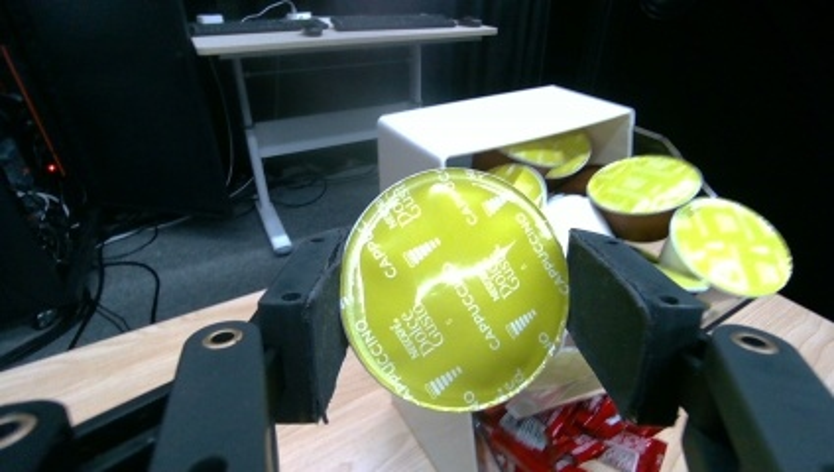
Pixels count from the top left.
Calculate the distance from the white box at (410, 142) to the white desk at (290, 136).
approx. 1.677 m
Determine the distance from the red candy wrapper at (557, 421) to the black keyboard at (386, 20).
approx. 1.616 m
